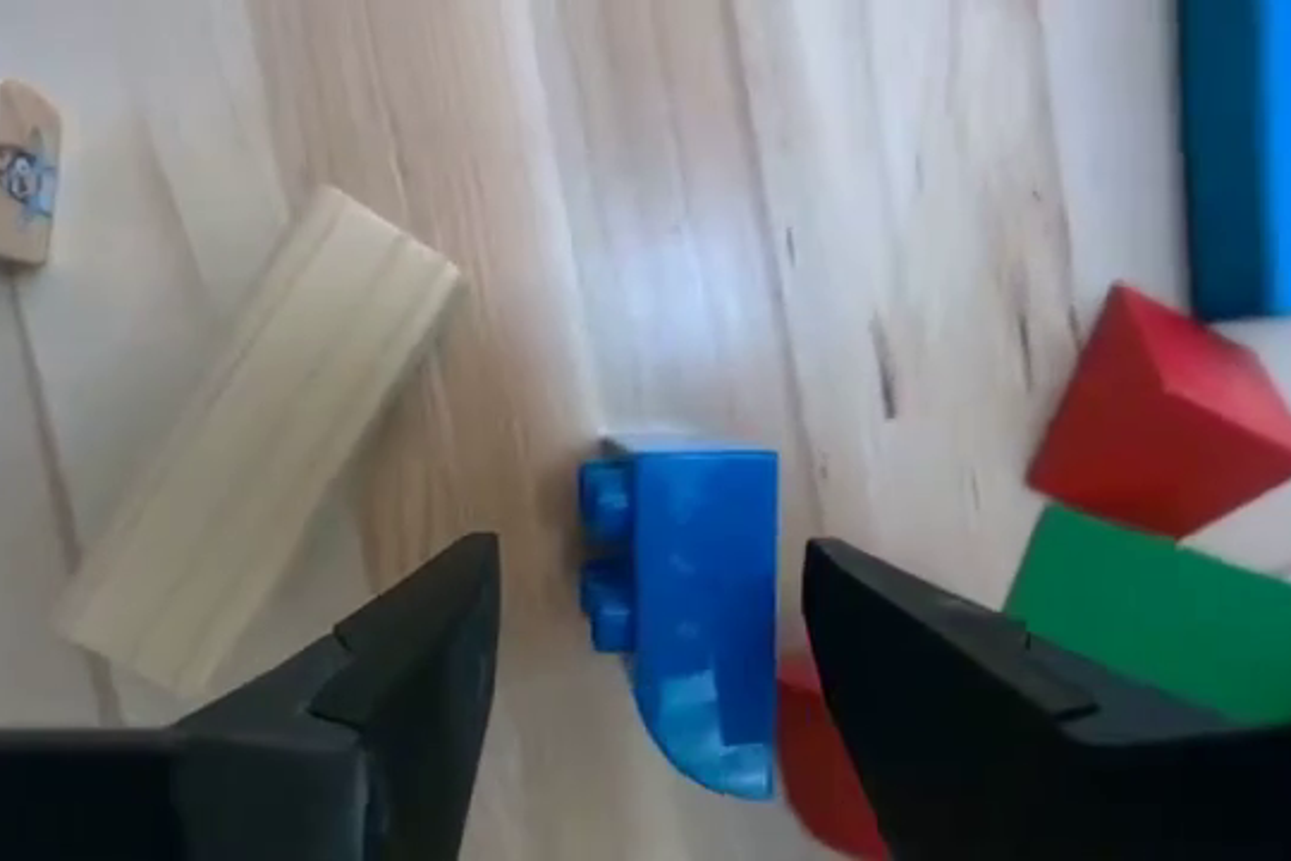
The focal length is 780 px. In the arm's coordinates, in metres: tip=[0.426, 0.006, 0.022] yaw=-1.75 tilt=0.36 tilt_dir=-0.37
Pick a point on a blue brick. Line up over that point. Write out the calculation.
Blue brick: at (687, 603)
Going straight down, the gripper lands at: (656, 565)
Gap right in the image ≈ 0.003 m
Gap up in the image ≈ -0.003 m
Image right, in the arm's axes = (cos(yaw), sin(yaw)) = (cos(-1.75), sin(-1.75)) = (-0.178, -0.984)
Image up, in the arm's axes = (-sin(yaw), cos(yaw)) = (0.984, -0.178)
Move = gap right * image right + gap up * image up = 0.003 * (-0.178, -0.984) + (-0.003) * (0.984, -0.178) = (-0.003, -0.002) m
New position = tip + move = (0.426, 0.006) + (-0.003, -0.002) = (0.423, 0.004) m
Length of the move = sqrt((-0.003)^2 + (-0.002)^2) = 0.004 m
Lined up to begin with (within 0.02 m)? 0.004 < 0.02, so yes
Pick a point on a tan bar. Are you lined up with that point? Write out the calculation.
Tan bar: at (249, 431)
Going straight down, the gripper lands at: (656, 565)
Gap right in the image ≈ -0.058 m
Gap up in the image ≈ 0.019 m
Image right, in the arm's axes = (cos(yaw), sin(yaw)) = (cos(-1.75), sin(-1.75)) = (-0.178, -0.984)
Image up, in the arm's axes = (-sin(yaw), cos(yaw)) = (0.984, -0.178)
Move = gap right * image right + gap up * image up = -0.058 * (-0.178, -0.984) + 0.019 * (0.984, -0.178) = (0.029, 0.054) m
New position = tip + move = (0.426, 0.006) + (0.029, 0.054) = (0.455, 0.060) m
Length of the move = sqrt(0.029^2 + 0.054^2) = 0.061 m
Lined up (within 0.02 m)? 0.061 >= 0.02, so no
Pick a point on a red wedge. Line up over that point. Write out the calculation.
Red wedge: at (1172, 410)
Going straight down, the gripper lands at: (656, 565)
Gap right in the image ≈ 0.082 m
Gap up in the image ≈ 0.023 m
Image right, in the arm's axes = (cos(yaw), sin(yaw)) = (cos(-1.75), sin(-1.75)) = (-0.178, -0.984)
Image up, in the arm's axes = (-sin(yaw), cos(yaw)) = (0.984, -0.178)
Move = gap right * image right + gap up * image up = 0.082 * (-0.178, -0.984) + 0.023 * (0.984, -0.178) = (0.008, -0.085) m
New position = tip + move = (0.426, 0.006) + (0.008, -0.085) = (0.434, -0.079) m
Length of the move = sqrt(0.008^2 + (-0.085)^2) = 0.085 m
Lined up to begin with (within 0.02 m)? 0.085 >= 0.02, so no
